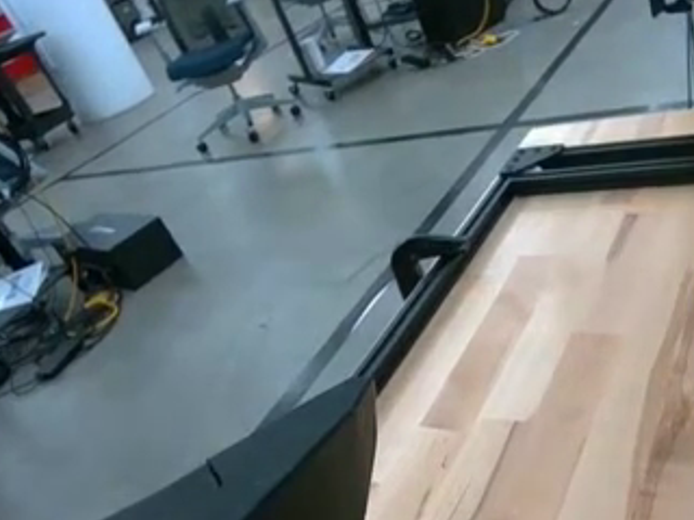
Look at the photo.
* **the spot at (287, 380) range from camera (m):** 2.3
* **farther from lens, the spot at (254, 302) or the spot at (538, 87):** spot at (538, 87)
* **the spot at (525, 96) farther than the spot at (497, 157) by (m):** 0.5
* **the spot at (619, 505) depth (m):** 0.4
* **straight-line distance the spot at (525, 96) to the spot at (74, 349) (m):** 2.5
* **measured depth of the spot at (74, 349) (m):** 3.1
